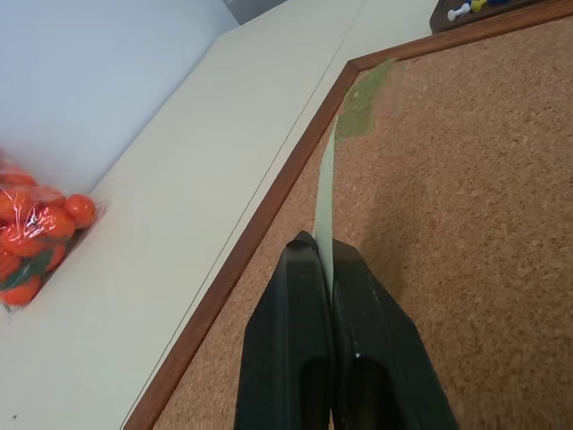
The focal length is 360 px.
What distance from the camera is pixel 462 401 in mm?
105

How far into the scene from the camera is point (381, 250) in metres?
0.156

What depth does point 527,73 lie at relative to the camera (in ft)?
0.557

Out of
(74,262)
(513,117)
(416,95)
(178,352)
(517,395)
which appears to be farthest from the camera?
(74,262)

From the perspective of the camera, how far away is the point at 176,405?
169 millimetres

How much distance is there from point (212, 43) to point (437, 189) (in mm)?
687

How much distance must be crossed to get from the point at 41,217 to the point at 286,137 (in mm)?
307

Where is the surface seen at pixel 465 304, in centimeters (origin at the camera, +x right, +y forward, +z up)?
(6.2, 12.2, -3.0)

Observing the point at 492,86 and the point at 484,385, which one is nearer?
the point at 484,385

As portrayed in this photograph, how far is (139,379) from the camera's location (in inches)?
8.36

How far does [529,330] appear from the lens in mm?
106

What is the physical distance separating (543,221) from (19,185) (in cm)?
49.8

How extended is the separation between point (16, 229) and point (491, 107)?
45.8 cm

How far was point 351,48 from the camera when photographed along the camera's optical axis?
33.5 centimetres

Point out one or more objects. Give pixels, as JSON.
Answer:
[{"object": "green note", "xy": [327, 216]}]

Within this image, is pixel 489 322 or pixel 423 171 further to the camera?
pixel 423 171

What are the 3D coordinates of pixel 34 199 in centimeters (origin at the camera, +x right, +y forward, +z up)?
(-29.0, 40.6, 2.1)

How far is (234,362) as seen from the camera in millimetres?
165
